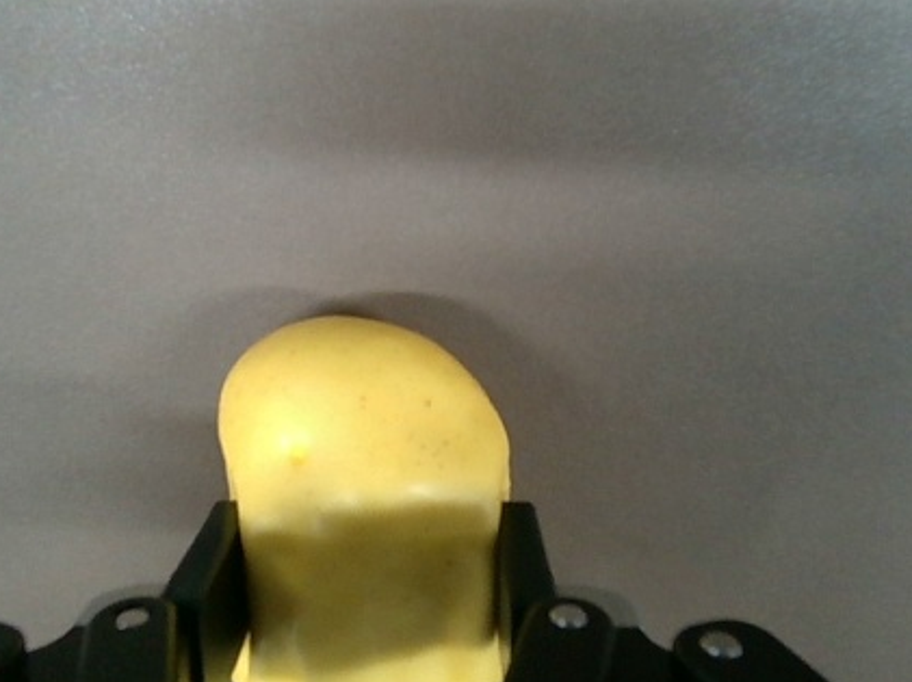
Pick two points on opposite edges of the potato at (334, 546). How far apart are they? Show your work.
Real size ≈ 4.1 cm
Opposite edges: (243, 546), (494, 546)
Apparent size = 494 − 243 = 251 px
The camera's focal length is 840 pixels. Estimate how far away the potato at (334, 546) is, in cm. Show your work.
Depth = focal length × real size ÷ apparent size = 840 × 4.1 ÷ 251 = 13.7 cm
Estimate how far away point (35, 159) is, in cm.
15.1
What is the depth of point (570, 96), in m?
0.15
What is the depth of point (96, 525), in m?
0.17
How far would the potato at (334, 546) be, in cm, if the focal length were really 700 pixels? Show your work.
Depth = focal length × real size ÷ apparent size = 700 × 4.1 ÷ 251 = 11.4 cm
